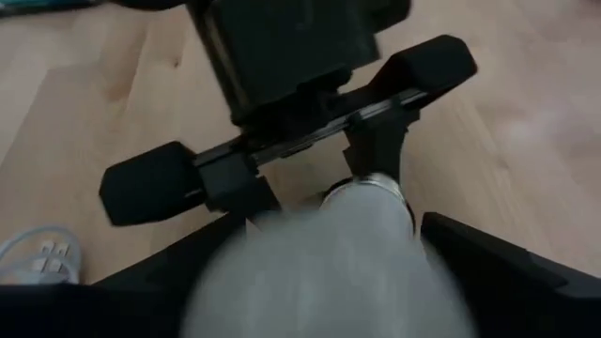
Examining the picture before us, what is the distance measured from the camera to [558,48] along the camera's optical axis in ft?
0.976

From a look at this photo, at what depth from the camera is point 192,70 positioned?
11.41 inches

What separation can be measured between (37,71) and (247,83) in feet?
1.061

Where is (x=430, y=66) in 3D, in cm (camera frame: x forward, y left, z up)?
(14.9, -6.4, 5.1)

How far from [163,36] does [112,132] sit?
0.425 feet

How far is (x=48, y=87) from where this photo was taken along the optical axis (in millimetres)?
281

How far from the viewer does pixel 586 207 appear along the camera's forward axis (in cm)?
20.9

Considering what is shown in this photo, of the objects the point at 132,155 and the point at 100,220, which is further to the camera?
the point at 132,155

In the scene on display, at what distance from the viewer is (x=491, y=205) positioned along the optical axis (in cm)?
21.1

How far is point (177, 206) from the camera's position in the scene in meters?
0.132

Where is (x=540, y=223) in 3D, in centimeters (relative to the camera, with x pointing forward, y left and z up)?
(20.3, -16.1, -3.6)

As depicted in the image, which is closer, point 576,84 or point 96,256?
point 96,256

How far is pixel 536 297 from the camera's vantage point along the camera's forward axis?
61 millimetres

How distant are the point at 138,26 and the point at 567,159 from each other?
41.8 cm

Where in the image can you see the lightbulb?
[324, 268]

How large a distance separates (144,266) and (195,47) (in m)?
0.291

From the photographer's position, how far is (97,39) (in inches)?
12.51

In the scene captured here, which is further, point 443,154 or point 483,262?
point 443,154
